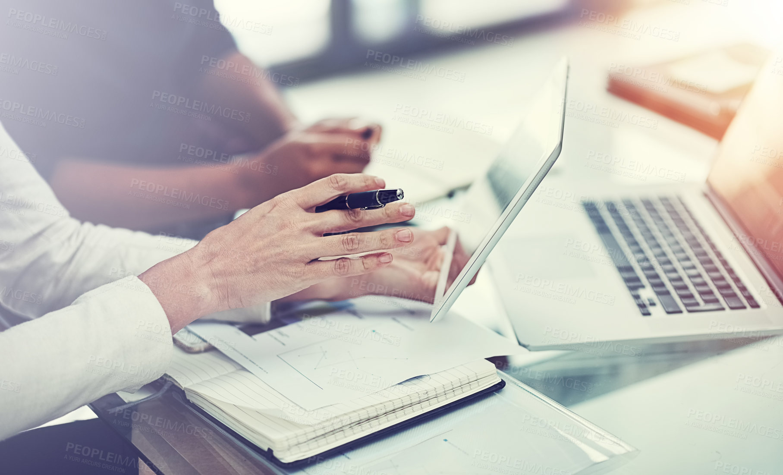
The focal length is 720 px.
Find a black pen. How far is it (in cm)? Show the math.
Location: (363, 200)
Edge pixels: (316, 207), (404, 194)
Span in pixels = √((404 − 316)² + (207 − 194)²) = 89 px
Physical span ≈ 6.7 cm
Depth = focal length × physical span / span in pixels = 720 × 6.7 / 89 = 54.2 cm
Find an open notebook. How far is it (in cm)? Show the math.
Location: (320, 423)
Edge pixels: (191, 401), (501, 382)
Span in pixels = √((501 − 191)² + (401 − 382)²) = 311 px
Physical span ≈ 20.5 cm
Depth = focal length × physical span / span in pixels = 720 × 20.5 / 311 = 47.5 cm
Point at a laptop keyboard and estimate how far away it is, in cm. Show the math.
Location: (668, 256)
Edge pixels: (583, 201), (757, 307)
Span in pixels = √((757 − 583)² + (307 − 201)²) = 204 px
Physical span ≈ 17.9 cm
Depth = focal length × physical span / span in pixels = 720 × 17.9 / 204 = 63.2 cm
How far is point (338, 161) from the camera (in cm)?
76.1
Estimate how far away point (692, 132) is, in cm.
89.6
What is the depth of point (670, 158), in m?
0.842
